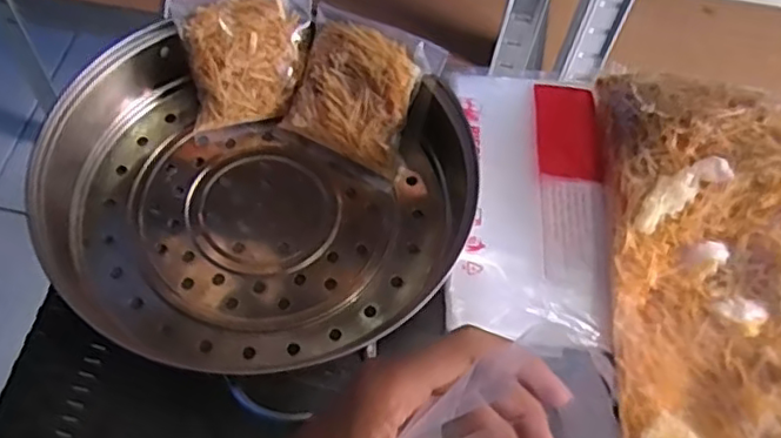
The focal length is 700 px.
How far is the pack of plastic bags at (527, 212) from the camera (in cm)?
46.2
